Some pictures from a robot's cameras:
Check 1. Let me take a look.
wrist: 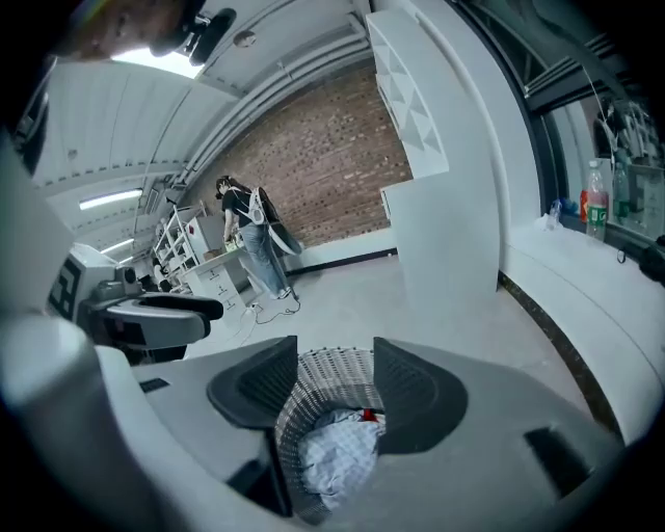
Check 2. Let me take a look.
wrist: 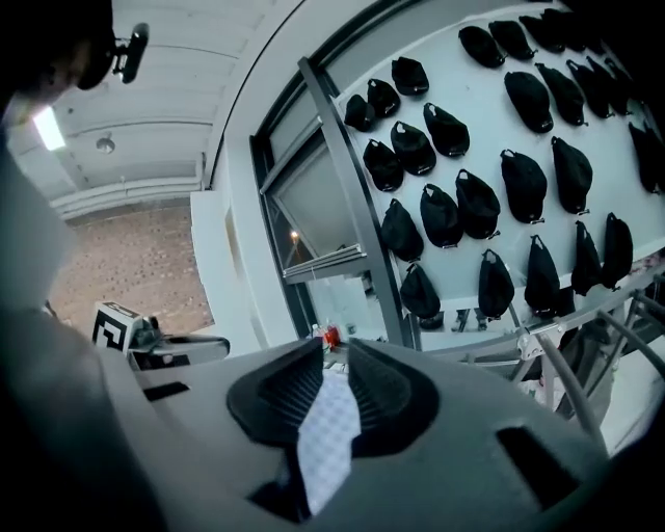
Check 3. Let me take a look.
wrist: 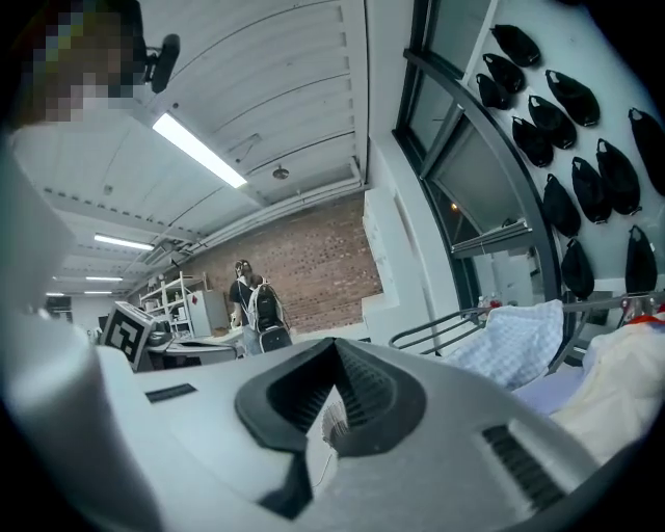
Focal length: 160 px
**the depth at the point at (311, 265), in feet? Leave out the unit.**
8.7

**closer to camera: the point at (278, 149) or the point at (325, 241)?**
point at (278, 149)

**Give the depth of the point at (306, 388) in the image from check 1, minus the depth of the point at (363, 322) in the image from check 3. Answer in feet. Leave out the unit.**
-6.8

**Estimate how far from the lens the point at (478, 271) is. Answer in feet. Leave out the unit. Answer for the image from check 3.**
3.8

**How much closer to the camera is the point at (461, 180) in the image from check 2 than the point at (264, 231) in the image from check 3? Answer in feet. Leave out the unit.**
8.0

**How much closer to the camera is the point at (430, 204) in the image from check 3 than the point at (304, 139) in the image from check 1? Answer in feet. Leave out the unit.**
1.2

